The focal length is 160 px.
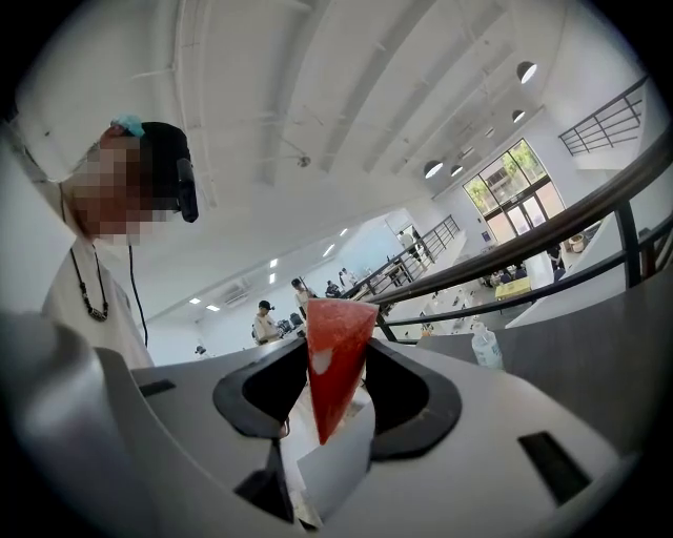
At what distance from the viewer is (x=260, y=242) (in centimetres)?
247.3

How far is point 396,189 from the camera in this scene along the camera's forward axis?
4.571m

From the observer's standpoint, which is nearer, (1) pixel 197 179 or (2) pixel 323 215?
(1) pixel 197 179

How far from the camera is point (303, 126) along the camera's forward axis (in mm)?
2066

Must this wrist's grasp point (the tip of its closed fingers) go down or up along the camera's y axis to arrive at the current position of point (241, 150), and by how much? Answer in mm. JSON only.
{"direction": "up", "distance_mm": 1703}

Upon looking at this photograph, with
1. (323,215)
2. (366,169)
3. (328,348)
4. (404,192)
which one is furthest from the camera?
(404,192)

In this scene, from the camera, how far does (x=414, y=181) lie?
17.536 feet

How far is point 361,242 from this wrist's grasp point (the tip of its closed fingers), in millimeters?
6277

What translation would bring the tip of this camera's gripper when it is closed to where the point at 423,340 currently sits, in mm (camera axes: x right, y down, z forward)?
(436, 329, 593)

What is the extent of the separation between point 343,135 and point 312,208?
5.248 feet

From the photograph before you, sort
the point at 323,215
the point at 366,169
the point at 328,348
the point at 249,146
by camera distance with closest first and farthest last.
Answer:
1. the point at 328,348
2. the point at 249,146
3. the point at 323,215
4. the point at 366,169

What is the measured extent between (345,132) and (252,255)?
2826mm

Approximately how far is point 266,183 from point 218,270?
1.810 metres

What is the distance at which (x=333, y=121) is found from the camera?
2.256m

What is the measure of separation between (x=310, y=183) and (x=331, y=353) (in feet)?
12.041

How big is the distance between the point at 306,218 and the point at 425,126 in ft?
12.616

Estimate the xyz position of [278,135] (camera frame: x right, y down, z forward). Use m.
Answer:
(-0.888, -1.945, 1.928)

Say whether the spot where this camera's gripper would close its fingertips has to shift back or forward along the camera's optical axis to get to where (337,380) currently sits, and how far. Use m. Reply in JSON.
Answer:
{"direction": "back", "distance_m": 0.024}

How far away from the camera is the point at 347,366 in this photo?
0.279 ft

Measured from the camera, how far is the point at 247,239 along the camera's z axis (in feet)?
7.844

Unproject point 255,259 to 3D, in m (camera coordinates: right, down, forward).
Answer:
(-1.302, -0.089, 2.363)

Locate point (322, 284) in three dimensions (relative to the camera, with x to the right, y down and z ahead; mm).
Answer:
(-607, 789, 6361)

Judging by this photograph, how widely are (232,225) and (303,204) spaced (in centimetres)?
137.1

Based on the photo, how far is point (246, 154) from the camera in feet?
6.344

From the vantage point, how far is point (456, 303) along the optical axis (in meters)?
3.768

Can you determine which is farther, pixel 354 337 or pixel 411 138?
pixel 411 138

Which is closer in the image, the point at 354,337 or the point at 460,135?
the point at 354,337
